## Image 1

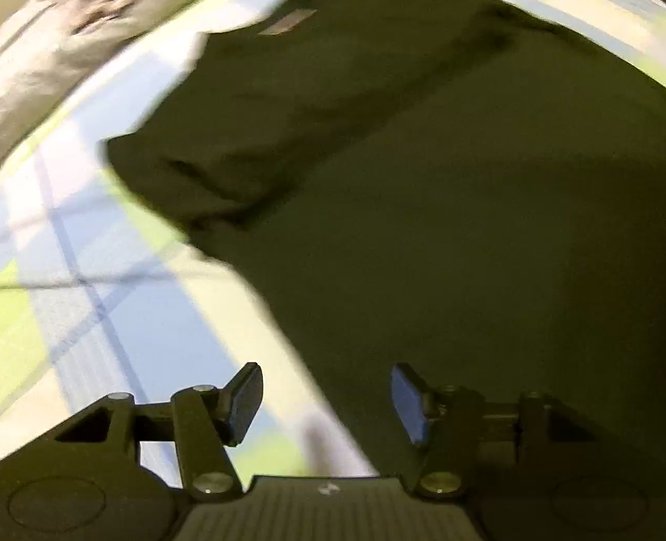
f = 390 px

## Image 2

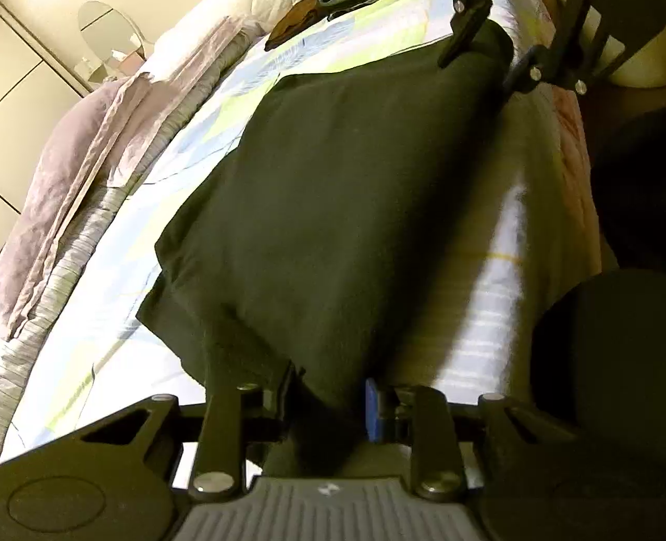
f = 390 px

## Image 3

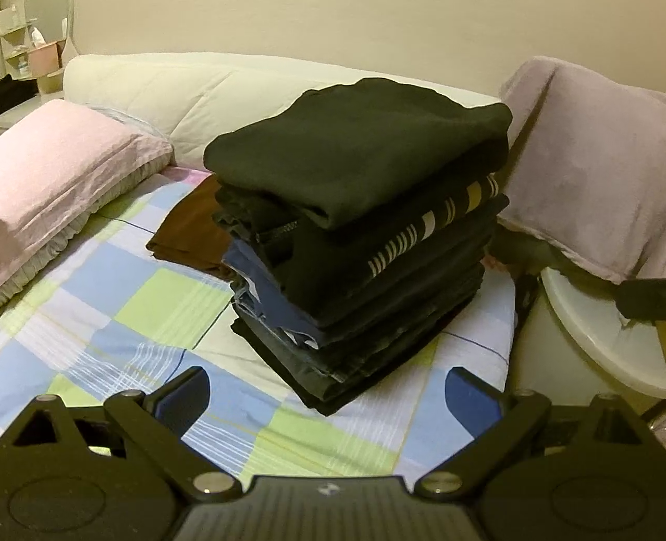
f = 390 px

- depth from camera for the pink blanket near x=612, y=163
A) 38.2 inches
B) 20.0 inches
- B
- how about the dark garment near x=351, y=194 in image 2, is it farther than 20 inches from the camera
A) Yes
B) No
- B
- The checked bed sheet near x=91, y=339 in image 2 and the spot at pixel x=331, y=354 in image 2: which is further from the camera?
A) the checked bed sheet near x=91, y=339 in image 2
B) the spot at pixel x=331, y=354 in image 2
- A
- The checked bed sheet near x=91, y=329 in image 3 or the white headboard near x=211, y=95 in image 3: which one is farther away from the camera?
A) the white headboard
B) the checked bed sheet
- A
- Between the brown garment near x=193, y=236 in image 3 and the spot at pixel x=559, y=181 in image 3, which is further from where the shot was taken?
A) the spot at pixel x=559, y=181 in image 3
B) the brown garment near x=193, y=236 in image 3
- B
